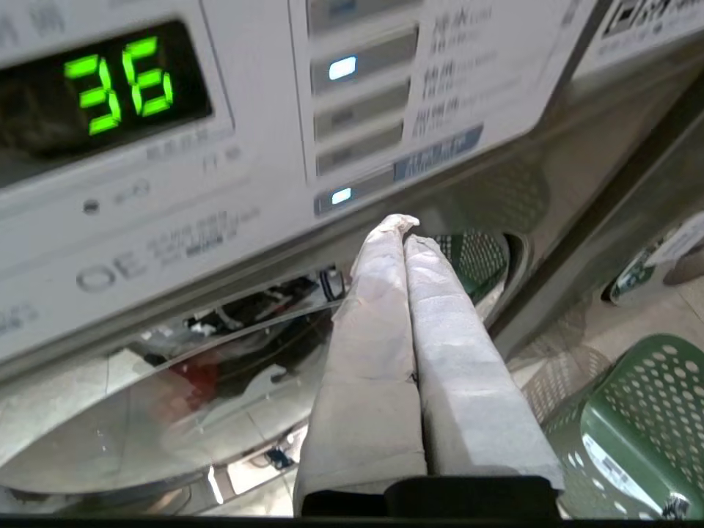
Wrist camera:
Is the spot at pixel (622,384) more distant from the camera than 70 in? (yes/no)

No

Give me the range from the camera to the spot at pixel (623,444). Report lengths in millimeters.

938 mm

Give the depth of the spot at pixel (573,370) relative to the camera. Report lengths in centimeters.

99.2 cm

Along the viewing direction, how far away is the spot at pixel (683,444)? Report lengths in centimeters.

84.2 cm

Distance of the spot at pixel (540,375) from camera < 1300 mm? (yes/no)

Yes

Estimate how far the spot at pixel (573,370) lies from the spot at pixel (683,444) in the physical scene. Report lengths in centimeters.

22.5 cm

